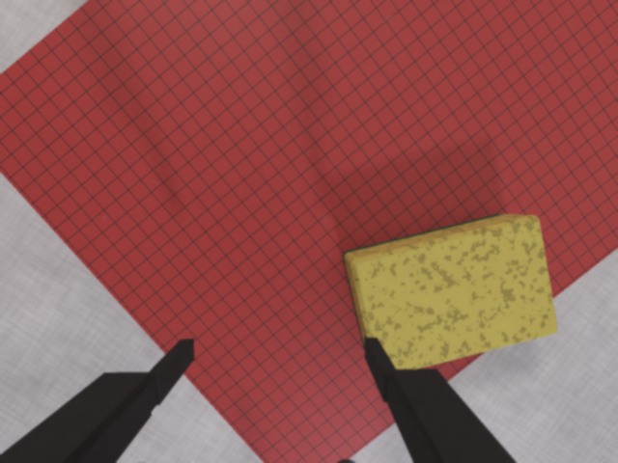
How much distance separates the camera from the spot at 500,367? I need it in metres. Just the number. 0.180
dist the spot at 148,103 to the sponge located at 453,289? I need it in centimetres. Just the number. 17.5
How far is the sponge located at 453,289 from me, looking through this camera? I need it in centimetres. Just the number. 14.4
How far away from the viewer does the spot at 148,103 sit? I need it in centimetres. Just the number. 16.0
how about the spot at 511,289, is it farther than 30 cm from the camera no
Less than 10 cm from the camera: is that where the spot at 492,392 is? no
